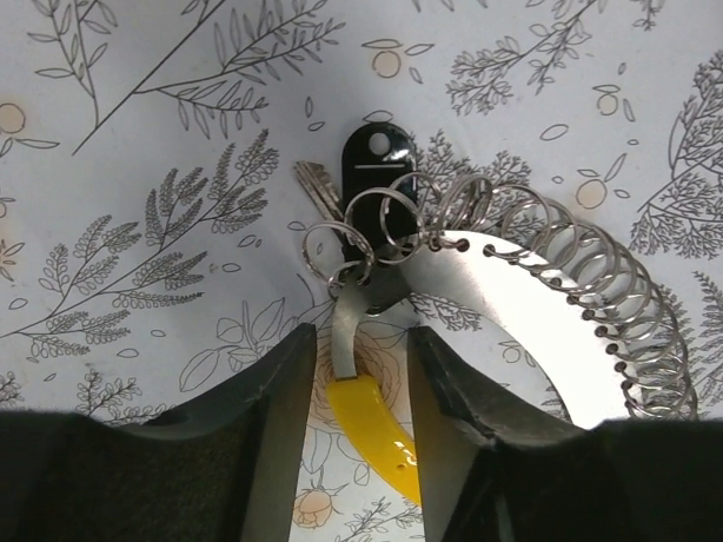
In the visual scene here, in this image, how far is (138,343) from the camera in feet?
0.498

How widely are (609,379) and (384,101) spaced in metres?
0.119

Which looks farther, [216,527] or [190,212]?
[190,212]

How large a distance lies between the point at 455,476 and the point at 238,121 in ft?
0.354

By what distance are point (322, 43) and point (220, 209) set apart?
5.5cm

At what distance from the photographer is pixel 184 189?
0.137m

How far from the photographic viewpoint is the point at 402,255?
14.0cm

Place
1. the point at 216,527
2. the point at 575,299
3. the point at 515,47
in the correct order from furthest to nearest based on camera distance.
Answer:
the point at 575,299, the point at 515,47, the point at 216,527

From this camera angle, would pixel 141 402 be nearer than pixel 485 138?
No

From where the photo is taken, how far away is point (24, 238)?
141 mm

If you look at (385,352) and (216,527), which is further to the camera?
(385,352)

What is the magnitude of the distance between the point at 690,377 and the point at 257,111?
0.169 metres

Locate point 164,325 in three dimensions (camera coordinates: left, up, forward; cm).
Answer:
(6.4, -1.8, 15.0)

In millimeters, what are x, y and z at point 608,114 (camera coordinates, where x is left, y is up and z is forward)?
(-71, 45, 130)

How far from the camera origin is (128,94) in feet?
0.423

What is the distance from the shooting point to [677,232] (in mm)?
141

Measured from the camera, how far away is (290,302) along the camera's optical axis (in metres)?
0.147

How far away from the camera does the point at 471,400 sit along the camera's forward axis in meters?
0.085

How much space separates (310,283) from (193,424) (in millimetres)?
79

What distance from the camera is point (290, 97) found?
0.129 meters

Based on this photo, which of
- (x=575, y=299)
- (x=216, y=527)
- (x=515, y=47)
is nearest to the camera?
(x=216, y=527)

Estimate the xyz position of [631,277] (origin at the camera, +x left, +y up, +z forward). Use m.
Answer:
(-0.087, -0.002, 0.145)
